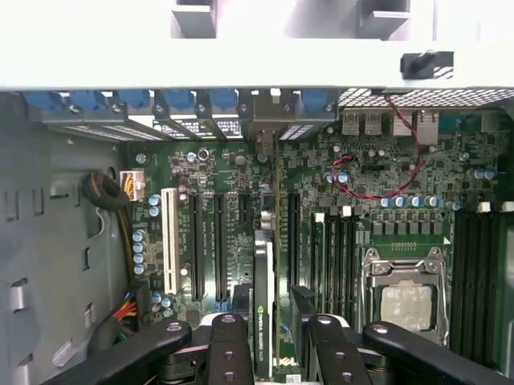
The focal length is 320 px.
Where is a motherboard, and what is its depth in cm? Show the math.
Position in the image: (370, 245)
Opposite edges: (134, 271), (455, 226)
Span in the image = √((455 − 134)² + (271 − 226)²) = 324 px
Real span ≈ 27.5 cm
Distance from the camera = focal length × real span / span in the image = 320 × 27.5 / 324 = 27.2 cm
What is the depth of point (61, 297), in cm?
18.0
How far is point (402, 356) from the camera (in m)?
0.088
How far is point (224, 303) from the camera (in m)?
0.269
